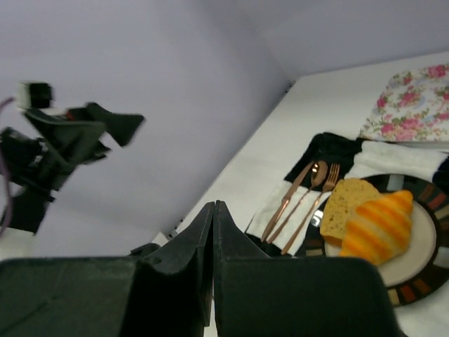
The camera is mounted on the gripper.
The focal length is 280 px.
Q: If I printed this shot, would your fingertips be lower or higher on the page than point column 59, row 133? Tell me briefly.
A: The fingertips are lower in the shot.
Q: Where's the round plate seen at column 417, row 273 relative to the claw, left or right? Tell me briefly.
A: My answer: right.
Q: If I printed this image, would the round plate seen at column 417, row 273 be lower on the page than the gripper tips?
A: Yes.
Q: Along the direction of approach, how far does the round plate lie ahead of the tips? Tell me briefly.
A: The round plate: 4.1 centimetres.
